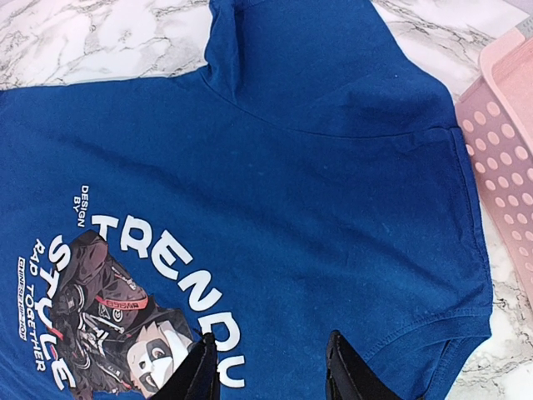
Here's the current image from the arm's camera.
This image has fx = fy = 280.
How far must the jaws travel forward to reach the level of the pink perforated basket at (495, 108)?
(A) 62 mm
(B) 24 mm
(C) 39 mm
Answer: A
The pink perforated basket at (495, 108) on the left side of the tool?
(A) No
(B) Yes
Answer: A
